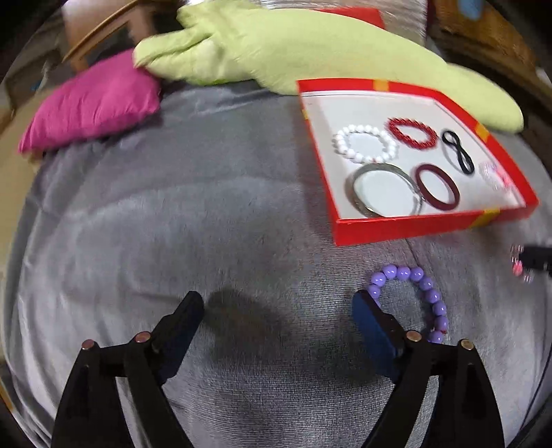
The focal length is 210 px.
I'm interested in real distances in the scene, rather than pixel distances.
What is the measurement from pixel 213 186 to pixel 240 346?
0.442ft

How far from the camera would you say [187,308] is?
0.092 m

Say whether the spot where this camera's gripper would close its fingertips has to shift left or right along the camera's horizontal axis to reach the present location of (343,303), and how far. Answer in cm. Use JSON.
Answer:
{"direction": "right", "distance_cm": 3.9}

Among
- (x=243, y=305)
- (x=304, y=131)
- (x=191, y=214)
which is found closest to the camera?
(x=243, y=305)

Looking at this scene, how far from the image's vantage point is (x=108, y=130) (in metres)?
0.276

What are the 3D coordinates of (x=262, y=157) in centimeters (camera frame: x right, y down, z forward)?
(-1.3, -7.8, 19.8)

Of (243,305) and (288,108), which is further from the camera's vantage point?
(288,108)

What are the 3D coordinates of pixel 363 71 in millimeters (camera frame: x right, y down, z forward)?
(138, -260, 238)

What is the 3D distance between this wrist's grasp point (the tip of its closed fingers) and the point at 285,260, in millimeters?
21

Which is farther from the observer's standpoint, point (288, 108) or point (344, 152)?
point (288, 108)

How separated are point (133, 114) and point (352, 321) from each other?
1.409 feet

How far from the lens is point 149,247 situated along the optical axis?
0.503 ft

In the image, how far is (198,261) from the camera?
14.1cm

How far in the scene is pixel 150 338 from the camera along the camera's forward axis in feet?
0.216

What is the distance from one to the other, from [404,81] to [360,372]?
1.322ft

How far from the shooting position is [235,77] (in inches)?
10.83

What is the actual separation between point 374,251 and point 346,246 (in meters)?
0.019

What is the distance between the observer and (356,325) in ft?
0.345

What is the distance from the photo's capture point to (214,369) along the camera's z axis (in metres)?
0.099

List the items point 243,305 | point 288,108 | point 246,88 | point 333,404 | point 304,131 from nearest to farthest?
point 333,404 < point 243,305 < point 304,131 < point 288,108 < point 246,88

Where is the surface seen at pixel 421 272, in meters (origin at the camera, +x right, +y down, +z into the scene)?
(0.090, 0.022, 0.108)

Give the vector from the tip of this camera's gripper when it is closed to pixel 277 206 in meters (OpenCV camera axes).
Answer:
(0.002, -0.057, 0.029)

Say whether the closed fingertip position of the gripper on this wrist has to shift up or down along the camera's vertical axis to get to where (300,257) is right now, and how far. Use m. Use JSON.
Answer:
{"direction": "up", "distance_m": 0.021}

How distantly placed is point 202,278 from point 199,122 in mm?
283

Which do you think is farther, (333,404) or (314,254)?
(314,254)

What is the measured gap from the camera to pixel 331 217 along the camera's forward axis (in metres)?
0.138

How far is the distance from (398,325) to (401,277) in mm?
49
